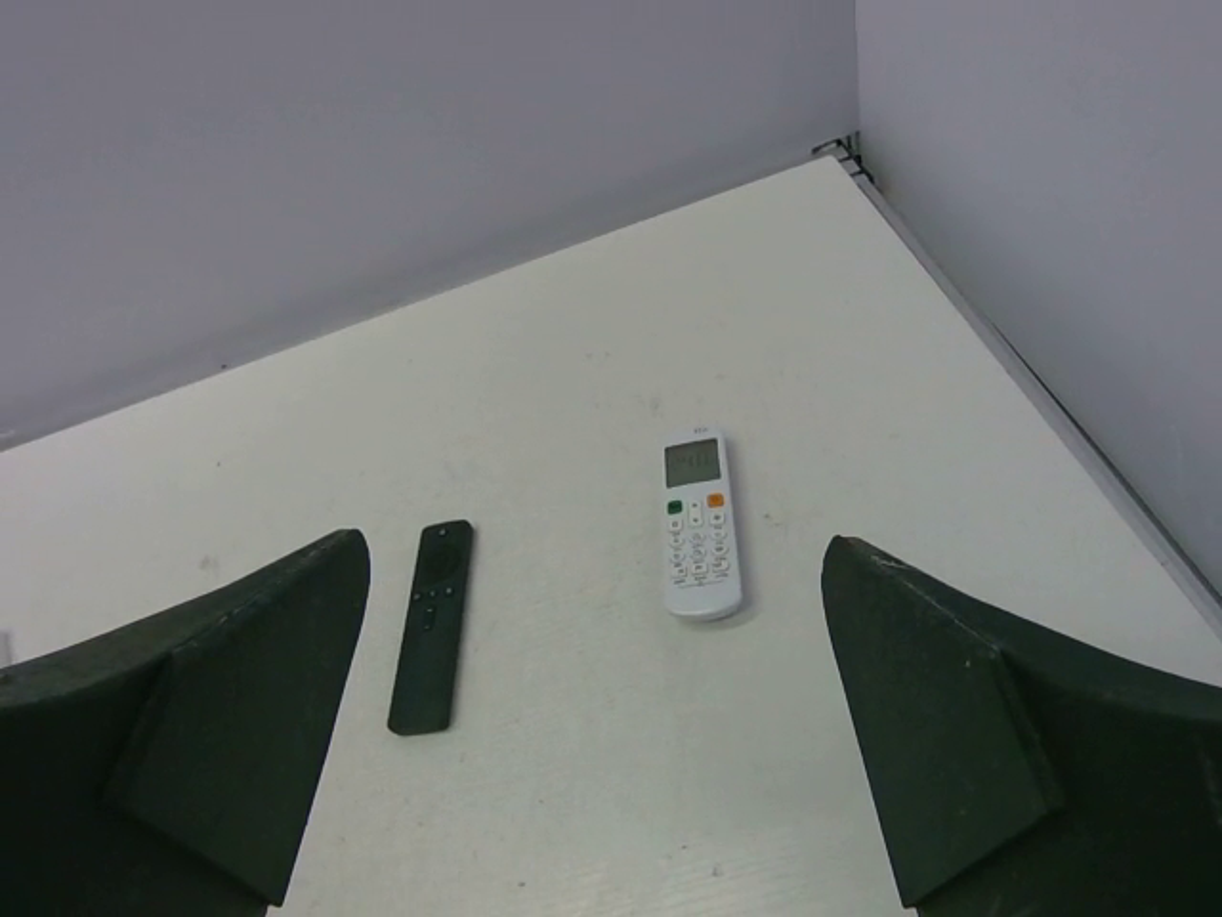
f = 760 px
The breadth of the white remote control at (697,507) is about 44 millimeters.
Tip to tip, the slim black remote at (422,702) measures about 148 millimeters.
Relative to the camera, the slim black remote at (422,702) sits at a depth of 454 millimeters.
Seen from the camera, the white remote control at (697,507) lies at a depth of 481 millimeters.
